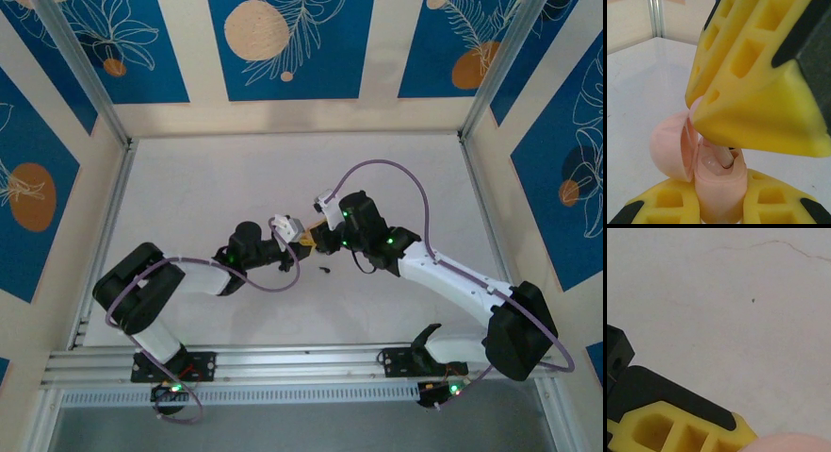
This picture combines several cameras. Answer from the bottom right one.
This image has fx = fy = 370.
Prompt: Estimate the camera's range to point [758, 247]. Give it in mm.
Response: About 358 mm

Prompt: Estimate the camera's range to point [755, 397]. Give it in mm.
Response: About 283 mm

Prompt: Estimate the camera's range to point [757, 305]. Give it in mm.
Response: About 325 mm

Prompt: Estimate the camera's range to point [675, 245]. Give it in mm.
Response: About 388 mm

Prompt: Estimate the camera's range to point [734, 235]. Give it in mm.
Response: About 374 mm

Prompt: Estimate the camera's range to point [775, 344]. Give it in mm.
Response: About 301 mm

